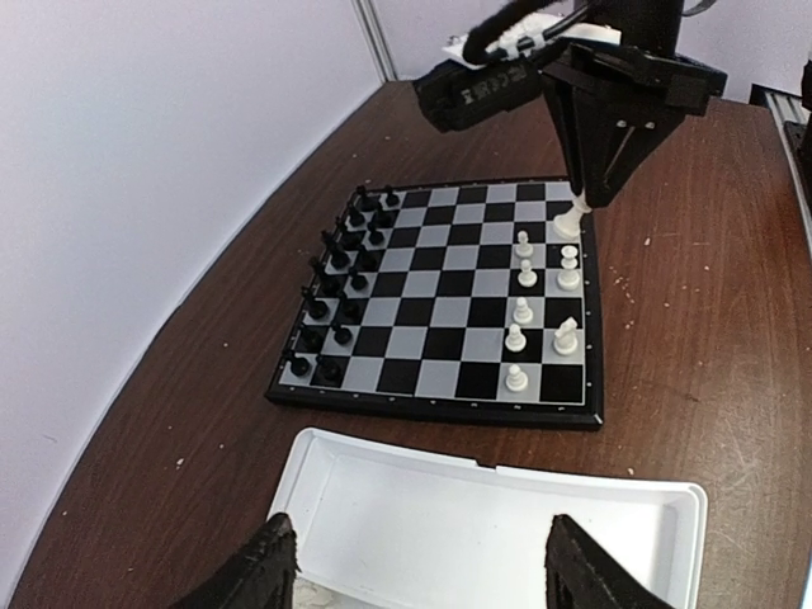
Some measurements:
the board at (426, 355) forward distance from tips along the gripper's axis:
237 mm.
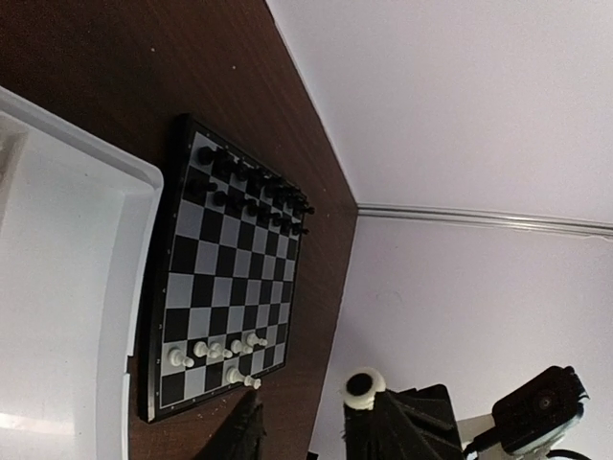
the board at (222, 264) forward distance from tips along the gripper's axis:
225 mm.
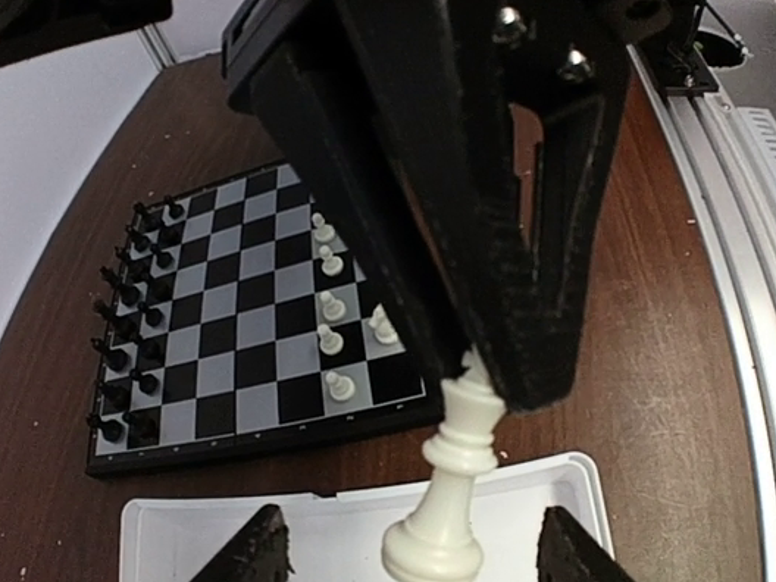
the white tray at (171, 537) forward distance from tips along the gripper's axis:
111 mm.
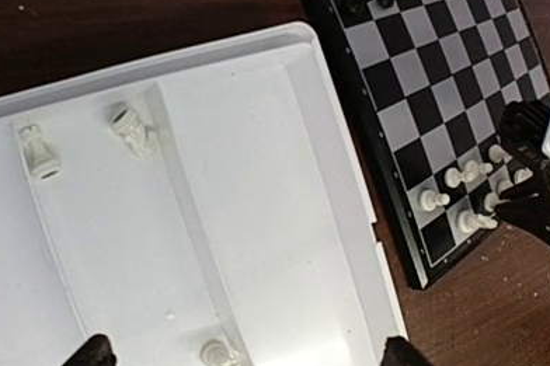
the small black-and-grey chequered chessboard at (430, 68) forward distance from tips along the gripper's axis:
286 mm.
